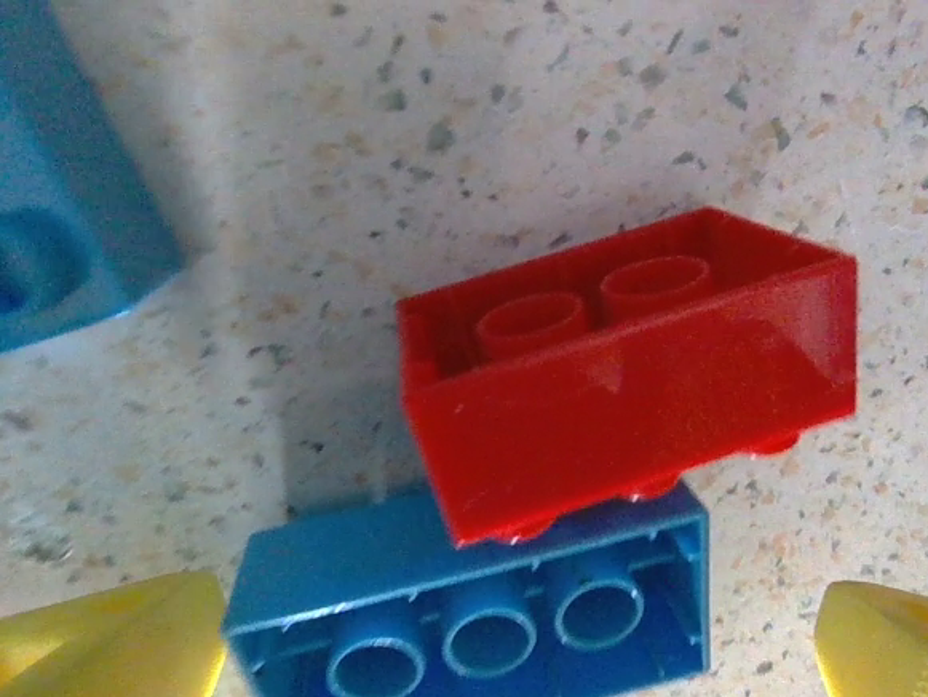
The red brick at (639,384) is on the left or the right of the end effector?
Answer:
Right, no doubt.
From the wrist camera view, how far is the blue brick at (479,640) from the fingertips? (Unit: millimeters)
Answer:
8 mm in a straight line.
